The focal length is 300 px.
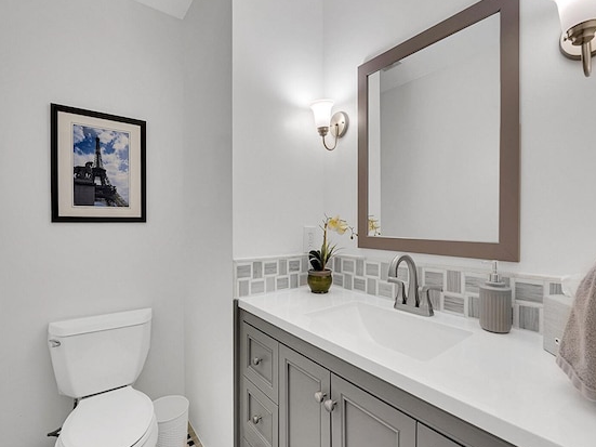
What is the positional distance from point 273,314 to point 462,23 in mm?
1288

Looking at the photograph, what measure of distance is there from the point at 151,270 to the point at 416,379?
1.68m

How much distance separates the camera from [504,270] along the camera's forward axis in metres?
1.03

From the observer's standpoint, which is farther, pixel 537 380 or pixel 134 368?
pixel 134 368

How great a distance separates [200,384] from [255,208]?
1.13 m

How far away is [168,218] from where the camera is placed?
1.92 m

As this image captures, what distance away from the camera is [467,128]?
1.14 m

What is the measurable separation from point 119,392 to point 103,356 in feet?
0.66

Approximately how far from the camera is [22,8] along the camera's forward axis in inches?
58.3

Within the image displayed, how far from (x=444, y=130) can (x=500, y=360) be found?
2.76 feet

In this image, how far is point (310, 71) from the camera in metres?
1.69

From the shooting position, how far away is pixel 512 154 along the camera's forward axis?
1.01 metres

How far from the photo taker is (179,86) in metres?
1.97

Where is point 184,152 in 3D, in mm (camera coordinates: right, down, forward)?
(-750, -468, 1958)

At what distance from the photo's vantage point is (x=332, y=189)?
1687 mm

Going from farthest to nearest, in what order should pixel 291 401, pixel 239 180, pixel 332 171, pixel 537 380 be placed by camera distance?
1. pixel 332 171
2. pixel 239 180
3. pixel 291 401
4. pixel 537 380

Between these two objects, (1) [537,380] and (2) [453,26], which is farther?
(2) [453,26]

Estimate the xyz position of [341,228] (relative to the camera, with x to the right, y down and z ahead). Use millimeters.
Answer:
(212, 28, 1493)

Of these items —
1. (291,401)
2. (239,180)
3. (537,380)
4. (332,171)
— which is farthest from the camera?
(332,171)

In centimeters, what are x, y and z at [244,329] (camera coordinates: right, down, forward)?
(-24, 48, 134)

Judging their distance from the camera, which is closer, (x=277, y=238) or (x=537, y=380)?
(x=537, y=380)

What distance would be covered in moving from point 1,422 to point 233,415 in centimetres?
113

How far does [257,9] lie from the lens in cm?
147
